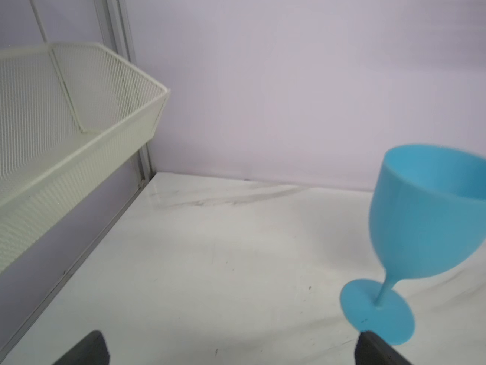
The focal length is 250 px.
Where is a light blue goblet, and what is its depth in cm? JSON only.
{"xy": [445, 195], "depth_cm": 15.9}
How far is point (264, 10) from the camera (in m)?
0.391
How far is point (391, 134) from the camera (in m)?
0.437
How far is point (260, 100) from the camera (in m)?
0.463
